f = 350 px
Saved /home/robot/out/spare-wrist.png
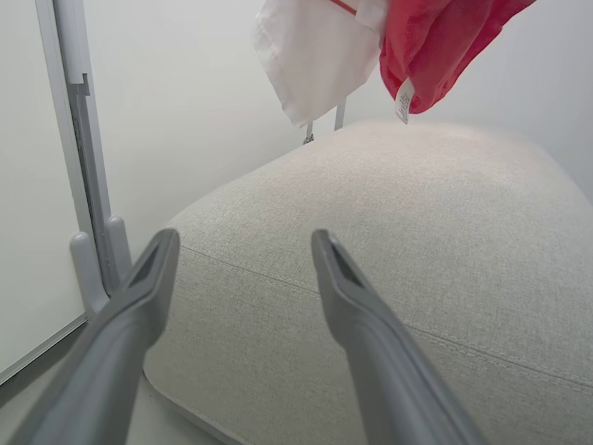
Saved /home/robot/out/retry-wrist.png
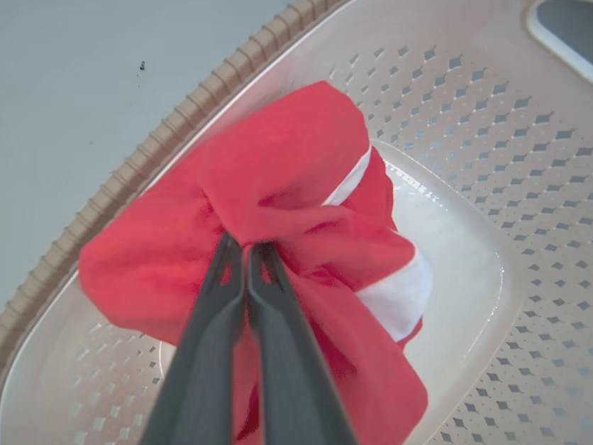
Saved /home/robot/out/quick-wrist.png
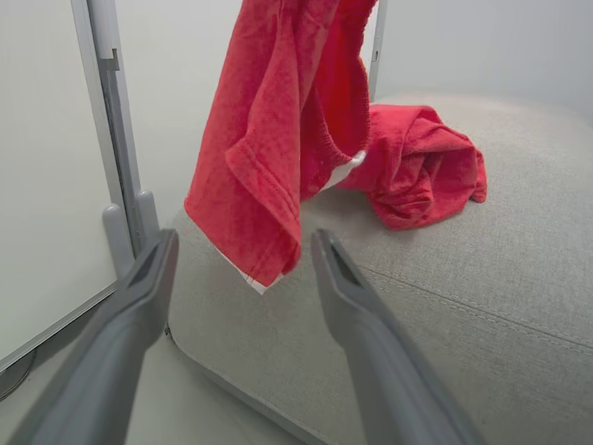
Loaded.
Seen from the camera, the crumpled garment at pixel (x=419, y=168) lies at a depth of 330 millimetres.
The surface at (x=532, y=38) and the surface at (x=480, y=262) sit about 1028 millimetres from each other.
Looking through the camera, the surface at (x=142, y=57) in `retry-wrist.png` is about 288 millimetres away.
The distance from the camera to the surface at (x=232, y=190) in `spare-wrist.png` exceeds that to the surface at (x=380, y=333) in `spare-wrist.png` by 432 millimetres.
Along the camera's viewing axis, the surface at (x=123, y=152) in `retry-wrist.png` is 277 millimetres out.
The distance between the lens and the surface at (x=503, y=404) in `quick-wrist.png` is 274 millimetres.
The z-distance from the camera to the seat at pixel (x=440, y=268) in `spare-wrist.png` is 334 millimetres.
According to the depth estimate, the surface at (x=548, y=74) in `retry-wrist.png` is 160 millimetres from the camera.
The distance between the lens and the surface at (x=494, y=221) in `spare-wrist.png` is 413 millimetres.
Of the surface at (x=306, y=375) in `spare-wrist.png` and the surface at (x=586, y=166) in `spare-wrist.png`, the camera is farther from the surface at (x=586, y=166) in `spare-wrist.png`.
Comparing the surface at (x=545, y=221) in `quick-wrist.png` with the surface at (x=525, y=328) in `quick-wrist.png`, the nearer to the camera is the surface at (x=525, y=328) in `quick-wrist.png`.
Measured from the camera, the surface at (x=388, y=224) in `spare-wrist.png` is 396 millimetres away.
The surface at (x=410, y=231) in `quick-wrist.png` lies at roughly 339 millimetres from the camera.
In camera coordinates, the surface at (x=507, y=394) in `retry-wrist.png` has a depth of 204 millimetres.
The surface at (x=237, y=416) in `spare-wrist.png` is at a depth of 388 millimetres.
